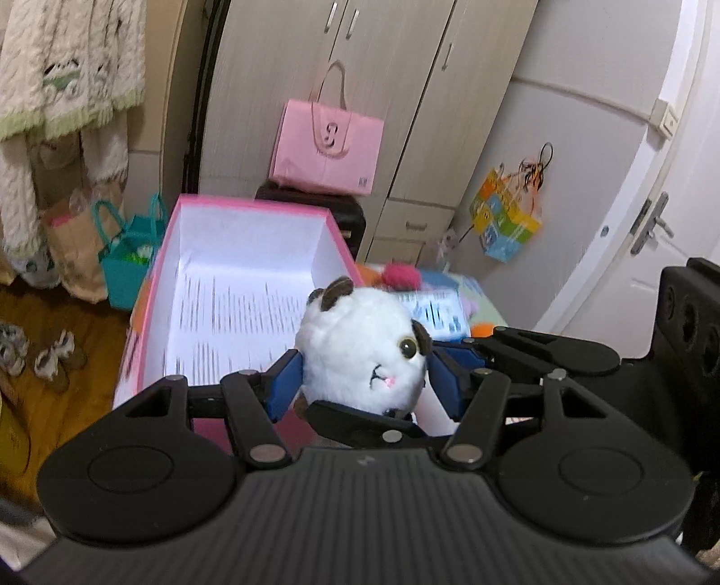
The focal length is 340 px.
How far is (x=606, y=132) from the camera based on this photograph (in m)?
0.71

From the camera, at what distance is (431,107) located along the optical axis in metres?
1.08

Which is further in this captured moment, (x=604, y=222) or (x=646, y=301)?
(x=646, y=301)

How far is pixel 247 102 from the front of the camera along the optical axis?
2.941ft

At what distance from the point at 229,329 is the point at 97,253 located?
81.0 cm

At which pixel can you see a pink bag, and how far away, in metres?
[326,149], 0.963 metres

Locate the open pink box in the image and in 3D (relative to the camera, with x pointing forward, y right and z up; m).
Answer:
[242, 288], at (0.431, -0.162, -0.015)

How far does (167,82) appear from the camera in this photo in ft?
2.75

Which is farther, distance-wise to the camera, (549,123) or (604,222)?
(549,123)

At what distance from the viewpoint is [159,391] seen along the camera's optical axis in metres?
0.08

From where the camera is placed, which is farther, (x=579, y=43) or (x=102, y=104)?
(x=579, y=43)

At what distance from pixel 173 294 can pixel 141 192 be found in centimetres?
97.2

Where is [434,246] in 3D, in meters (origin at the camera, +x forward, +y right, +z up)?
(1.432, 0.309, 0.132)

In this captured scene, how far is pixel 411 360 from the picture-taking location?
12.8 cm

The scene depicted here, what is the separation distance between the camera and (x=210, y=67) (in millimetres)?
799

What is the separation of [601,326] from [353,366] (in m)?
1.25

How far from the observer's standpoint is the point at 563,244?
87.9 cm

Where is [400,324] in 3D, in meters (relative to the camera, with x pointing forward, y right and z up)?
(0.132, 0.015, -0.019)

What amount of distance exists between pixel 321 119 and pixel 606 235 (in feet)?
2.99

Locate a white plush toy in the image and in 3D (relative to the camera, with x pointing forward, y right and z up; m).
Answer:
[360, 351], at (0.124, -0.001, -0.028)
